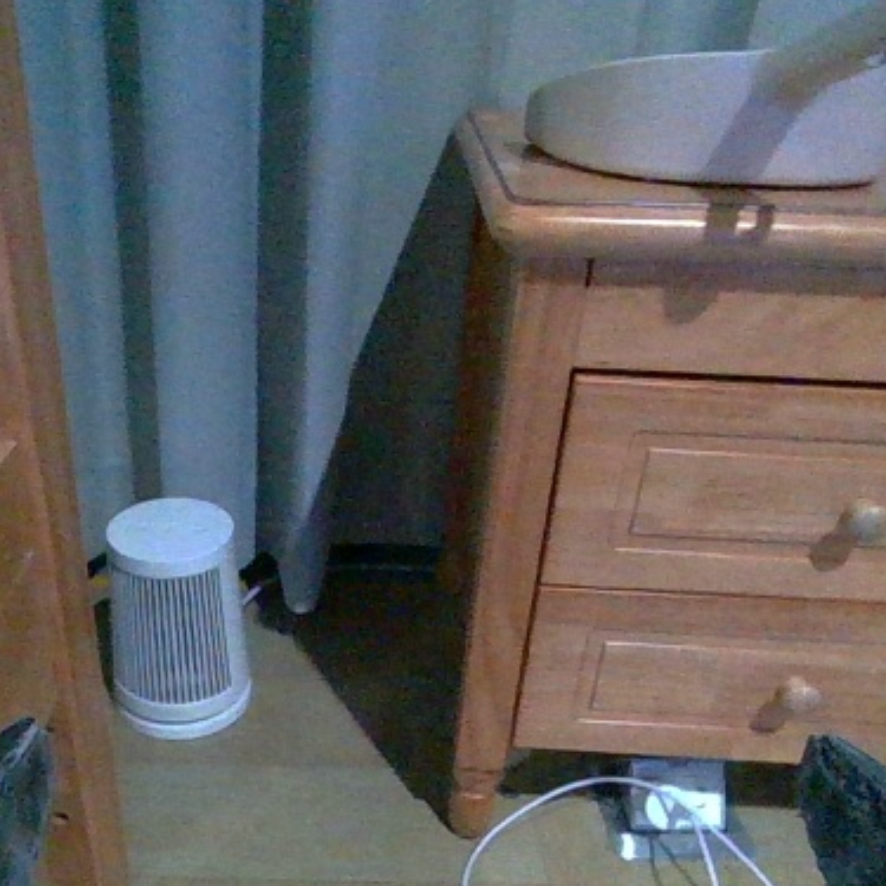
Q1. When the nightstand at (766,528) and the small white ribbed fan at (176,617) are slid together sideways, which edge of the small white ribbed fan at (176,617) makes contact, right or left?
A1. Right.

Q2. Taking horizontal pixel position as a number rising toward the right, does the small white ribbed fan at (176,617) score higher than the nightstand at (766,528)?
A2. No.

